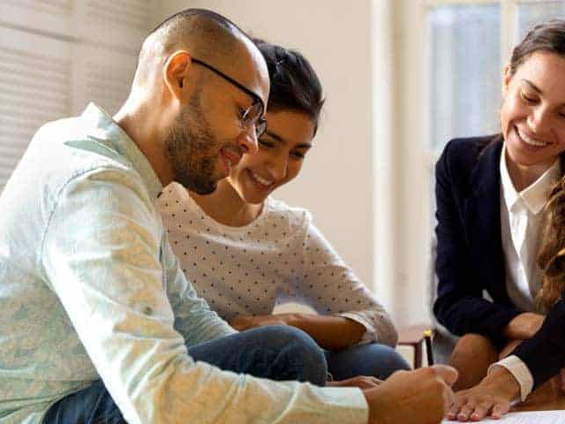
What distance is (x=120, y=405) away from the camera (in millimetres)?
1288

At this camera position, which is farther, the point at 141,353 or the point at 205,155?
the point at 205,155

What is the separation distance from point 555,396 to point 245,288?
2.33ft

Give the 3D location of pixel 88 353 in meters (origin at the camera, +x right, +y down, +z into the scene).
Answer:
(-0.26, 0.19, 1.38)

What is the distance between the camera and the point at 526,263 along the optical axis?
2.33 metres

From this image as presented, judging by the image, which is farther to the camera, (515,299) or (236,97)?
(515,299)

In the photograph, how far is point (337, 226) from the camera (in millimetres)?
3698

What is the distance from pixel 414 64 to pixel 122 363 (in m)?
2.72

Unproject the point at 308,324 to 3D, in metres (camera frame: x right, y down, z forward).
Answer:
(0.06, 0.25, 2.25)

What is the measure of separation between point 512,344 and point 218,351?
37.9 inches

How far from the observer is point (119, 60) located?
3732 mm

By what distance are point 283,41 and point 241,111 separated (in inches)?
91.3

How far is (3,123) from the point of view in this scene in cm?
314

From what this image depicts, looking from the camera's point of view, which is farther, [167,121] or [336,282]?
[336,282]

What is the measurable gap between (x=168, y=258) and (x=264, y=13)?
86.0 inches

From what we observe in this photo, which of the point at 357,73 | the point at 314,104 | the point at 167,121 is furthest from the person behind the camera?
the point at 357,73

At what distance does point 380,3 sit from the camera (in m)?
3.72

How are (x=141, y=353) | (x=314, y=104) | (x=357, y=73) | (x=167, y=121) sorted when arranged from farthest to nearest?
(x=357, y=73) > (x=314, y=104) > (x=167, y=121) > (x=141, y=353)

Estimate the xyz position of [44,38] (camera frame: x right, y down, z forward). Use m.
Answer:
(-0.78, -0.57, 3.34)

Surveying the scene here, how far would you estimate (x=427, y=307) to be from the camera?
3.74 m

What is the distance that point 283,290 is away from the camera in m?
2.38

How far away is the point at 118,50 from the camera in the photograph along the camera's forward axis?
3.73 m

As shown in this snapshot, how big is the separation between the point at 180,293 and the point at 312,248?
0.62m
